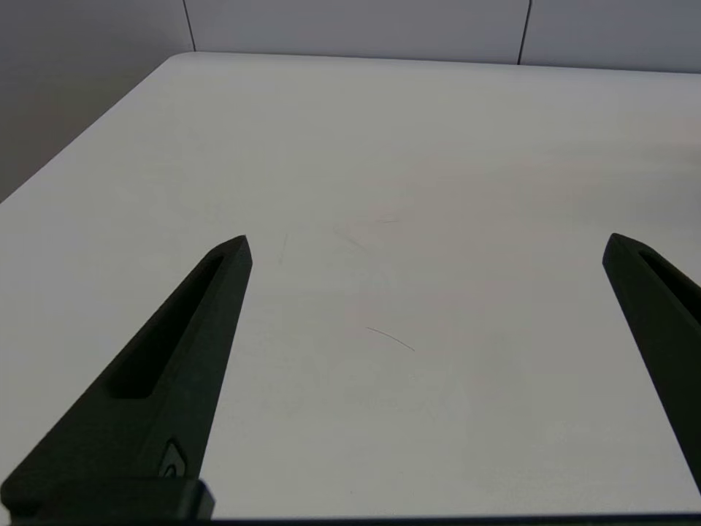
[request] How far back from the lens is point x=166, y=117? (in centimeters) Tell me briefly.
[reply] In this image, the depth of point x=166, y=117 is roughly 48.0 centimeters.
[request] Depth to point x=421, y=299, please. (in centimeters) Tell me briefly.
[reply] Seen from the camera, point x=421, y=299 lies at a depth of 27.4 centimeters.
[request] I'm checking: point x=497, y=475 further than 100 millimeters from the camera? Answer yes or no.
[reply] Yes
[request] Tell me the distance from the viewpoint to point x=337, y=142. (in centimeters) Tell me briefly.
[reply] Point x=337, y=142 is at a depth of 42.9 centimeters.
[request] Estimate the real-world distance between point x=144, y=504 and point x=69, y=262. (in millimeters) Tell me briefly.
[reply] Measured point to point, point x=144, y=504 and point x=69, y=262 are 299 millimeters apart.
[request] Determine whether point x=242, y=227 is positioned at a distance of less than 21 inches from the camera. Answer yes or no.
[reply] Yes
